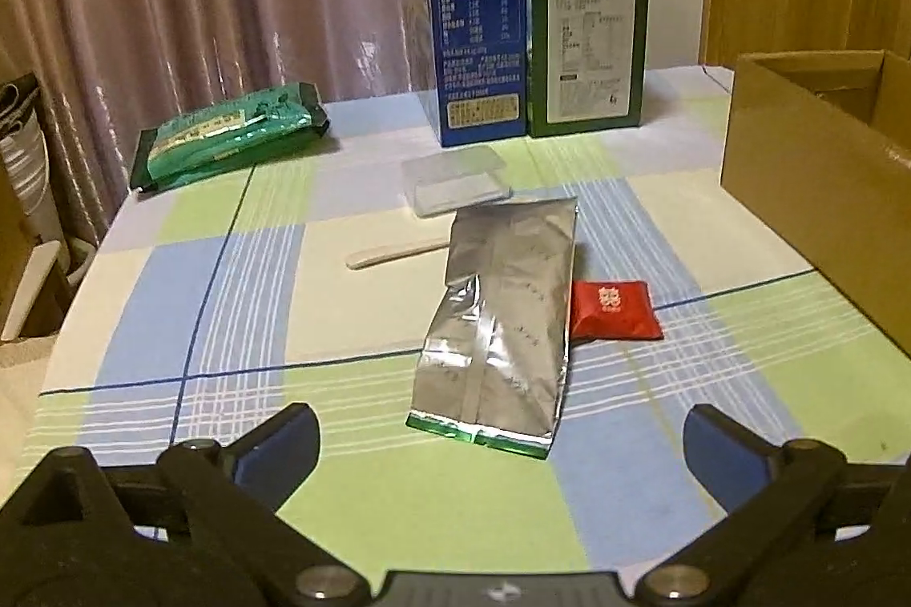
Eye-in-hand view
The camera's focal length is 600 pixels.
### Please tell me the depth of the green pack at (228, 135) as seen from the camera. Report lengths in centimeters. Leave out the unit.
55.9

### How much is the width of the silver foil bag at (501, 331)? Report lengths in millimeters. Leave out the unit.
77

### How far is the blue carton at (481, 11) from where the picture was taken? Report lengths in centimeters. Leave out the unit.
52.9

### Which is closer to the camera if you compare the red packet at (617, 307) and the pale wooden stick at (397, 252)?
red packet

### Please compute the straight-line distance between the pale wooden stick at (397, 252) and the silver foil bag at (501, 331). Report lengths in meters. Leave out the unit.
0.151

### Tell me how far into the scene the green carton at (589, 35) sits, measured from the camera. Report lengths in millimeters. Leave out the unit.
559

